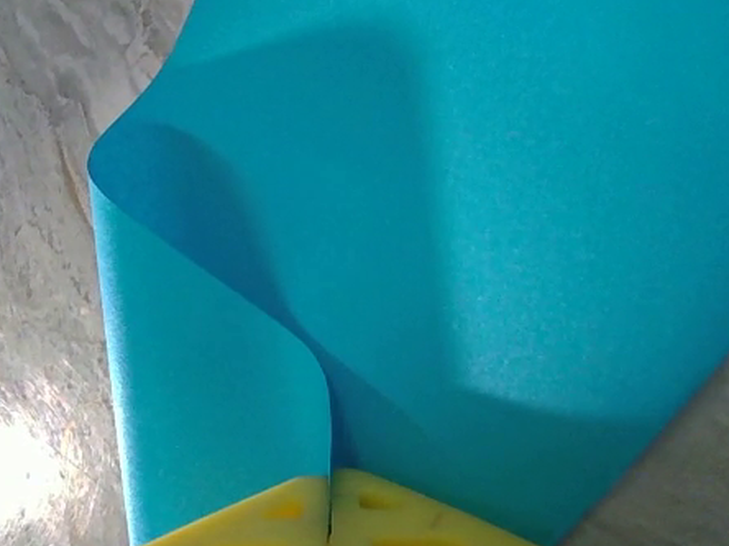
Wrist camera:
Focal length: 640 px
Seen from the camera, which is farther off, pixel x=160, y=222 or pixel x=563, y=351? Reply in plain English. I think pixel x=160, y=222.
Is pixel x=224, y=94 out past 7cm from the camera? yes
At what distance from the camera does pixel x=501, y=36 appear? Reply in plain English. About 7.9cm.
